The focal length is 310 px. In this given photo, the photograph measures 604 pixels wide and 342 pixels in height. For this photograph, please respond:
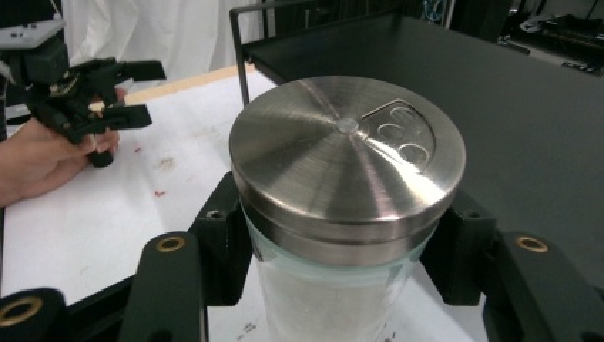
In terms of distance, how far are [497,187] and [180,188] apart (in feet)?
1.034

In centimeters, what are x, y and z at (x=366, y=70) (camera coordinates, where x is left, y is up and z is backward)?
(-5.3, 8.1, -25.1)

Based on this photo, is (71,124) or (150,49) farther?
(150,49)

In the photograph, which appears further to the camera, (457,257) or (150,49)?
(150,49)

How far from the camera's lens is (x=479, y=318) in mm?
247

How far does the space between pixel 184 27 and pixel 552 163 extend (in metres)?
1.758

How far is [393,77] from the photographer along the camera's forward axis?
0.788 ft

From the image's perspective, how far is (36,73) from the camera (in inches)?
11.37

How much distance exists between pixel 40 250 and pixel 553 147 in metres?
0.426

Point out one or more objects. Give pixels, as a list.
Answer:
- brushed steel lid [348, 161]

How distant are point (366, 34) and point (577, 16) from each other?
10.112 feet

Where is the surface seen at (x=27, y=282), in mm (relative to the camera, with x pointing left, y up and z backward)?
(245, -101, -275)

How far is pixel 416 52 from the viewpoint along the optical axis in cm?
27.7

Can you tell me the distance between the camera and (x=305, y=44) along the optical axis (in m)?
0.293

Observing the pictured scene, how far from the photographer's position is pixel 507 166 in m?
0.160

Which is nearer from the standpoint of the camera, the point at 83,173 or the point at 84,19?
the point at 83,173

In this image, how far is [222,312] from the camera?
0.253m

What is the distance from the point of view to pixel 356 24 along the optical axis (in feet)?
1.096
